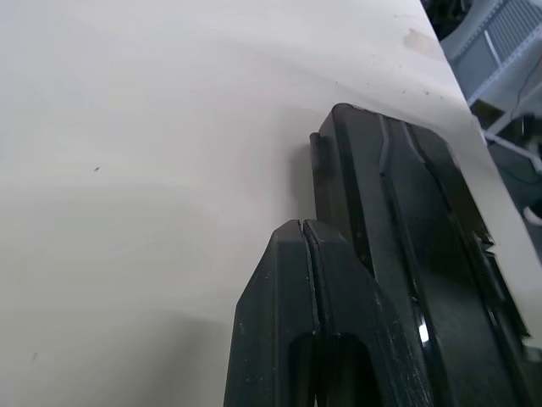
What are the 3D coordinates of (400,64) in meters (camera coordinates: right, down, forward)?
(0.119, -0.131, 0.301)

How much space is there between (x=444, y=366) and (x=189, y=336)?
0.261 feet

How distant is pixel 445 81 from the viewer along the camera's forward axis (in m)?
0.318

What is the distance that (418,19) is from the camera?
40.0 cm

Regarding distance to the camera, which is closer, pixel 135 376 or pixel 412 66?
pixel 135 376

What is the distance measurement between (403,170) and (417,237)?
0.123 feet

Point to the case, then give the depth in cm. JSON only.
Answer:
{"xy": [406, 194], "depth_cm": 14.3}

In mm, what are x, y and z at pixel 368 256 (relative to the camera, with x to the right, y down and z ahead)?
(34, 17, 117)

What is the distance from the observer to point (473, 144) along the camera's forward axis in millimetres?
265

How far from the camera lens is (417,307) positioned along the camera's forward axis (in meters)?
0.111

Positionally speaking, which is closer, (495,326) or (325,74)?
(495,326)

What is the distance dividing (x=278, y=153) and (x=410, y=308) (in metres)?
0.097

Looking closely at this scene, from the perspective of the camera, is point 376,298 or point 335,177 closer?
point 376,298

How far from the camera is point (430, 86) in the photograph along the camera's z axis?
29.8 cm

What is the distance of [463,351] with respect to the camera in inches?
4.19

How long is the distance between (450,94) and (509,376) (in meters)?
0.269

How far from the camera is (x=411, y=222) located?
0.134 meters

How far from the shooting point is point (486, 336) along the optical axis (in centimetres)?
11.3
